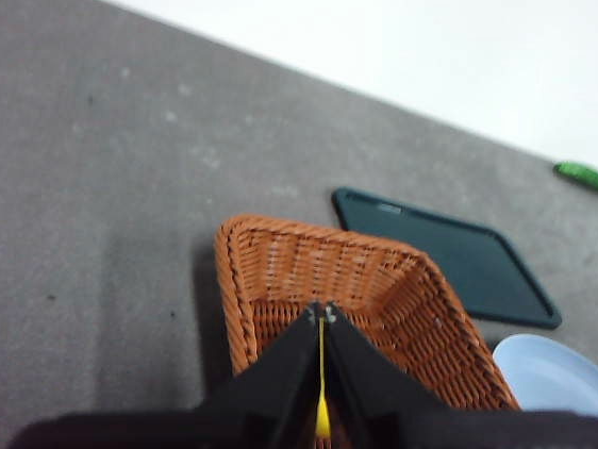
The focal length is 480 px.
In this photo, of point (405,6) and point (230,196), the more distant one is point (405,6).
Point (211,104) sits 58 cm from the camera.
From the lens, point (449,159) is about 81 cm away.
Point (89,67) lies at roughly 53 cm from the camera.
The distance between the lens and point (396,137) is 78 cm.
The estimated depth of point (562,345) from the camera is 52 cm.
The 3D distance between point (89,67) and point (562,345) comes to 59 cm.
